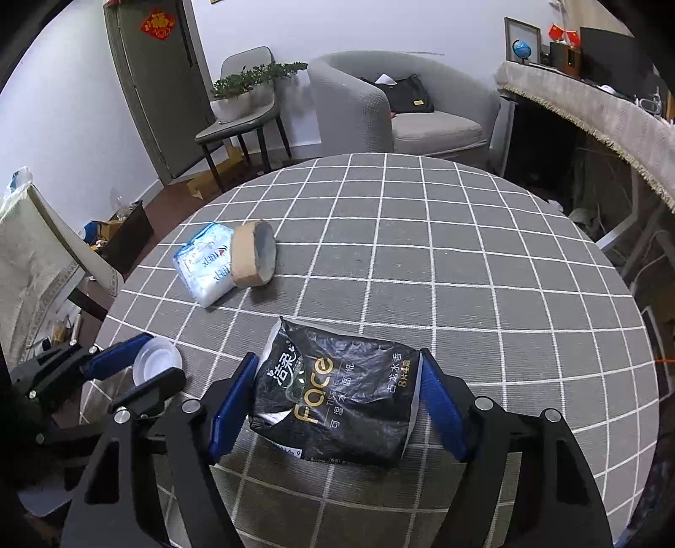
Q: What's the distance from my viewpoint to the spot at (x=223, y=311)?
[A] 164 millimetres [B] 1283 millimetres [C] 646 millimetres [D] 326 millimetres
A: A
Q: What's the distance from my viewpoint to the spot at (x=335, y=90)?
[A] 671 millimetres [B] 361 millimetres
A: A
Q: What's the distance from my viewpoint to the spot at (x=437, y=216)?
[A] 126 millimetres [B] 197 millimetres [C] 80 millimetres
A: B
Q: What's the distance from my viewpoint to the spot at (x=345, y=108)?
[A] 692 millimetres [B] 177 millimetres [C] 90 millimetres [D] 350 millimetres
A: A
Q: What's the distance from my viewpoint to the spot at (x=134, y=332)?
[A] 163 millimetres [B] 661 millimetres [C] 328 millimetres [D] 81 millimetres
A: A
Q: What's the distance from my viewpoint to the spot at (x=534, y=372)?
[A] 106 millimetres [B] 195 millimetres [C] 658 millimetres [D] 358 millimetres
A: A
